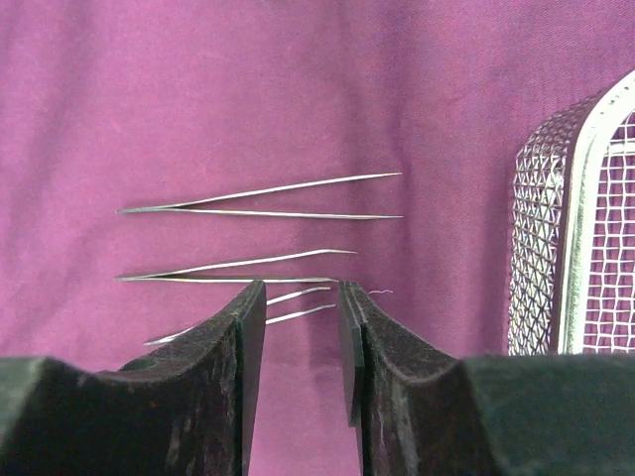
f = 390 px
What's the camera depth reading for the spot at pixel [316, 260]?
Answer:
17.3 cm.
What's the camera depth reading for the spot at pixel [293, 332]?
Answer:
18.1 cm.
Work out how far the spot at pixel [93, 221] is from the camera's viewpoint.
Answer:
19.2 cm.
Report the depth value at the spot at pixel [337, 214].
Answer:
16.8 cm.
The spot at pixel [57, 89]: less than 40 cm from camera?
Answer:
Yes.
Find the distance between the spot at pixel [107, 59] and the camera.
Answer:
17.7 cm.
distance from camera to the spot at pixel [292, 311]?
Answer:
17.9 cm.
